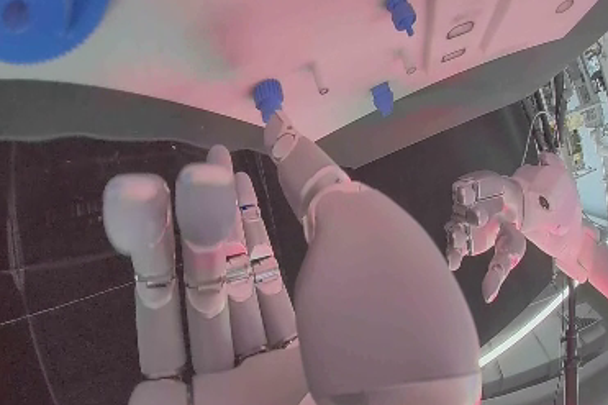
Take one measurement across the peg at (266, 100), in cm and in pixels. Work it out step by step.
Actual size ≈ 2.0 cm
Edges: (255, 106), (282, 93)
Apparent size = √((282 - 255)² + (106 - 93)²) = 30 px
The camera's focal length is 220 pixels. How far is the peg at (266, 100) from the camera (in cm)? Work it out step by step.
Distance from the camera = focal length × actual size / apparent size = 220 × 2.0 / 30 = 14.7 cm
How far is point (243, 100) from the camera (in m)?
0.157
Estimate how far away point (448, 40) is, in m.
0.133
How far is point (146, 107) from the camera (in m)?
0.114
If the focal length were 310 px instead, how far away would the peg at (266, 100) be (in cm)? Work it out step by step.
Distance from the camera = focal length × actual size / apparent size = 310 × 2.0 / 30 = 20.7 cm
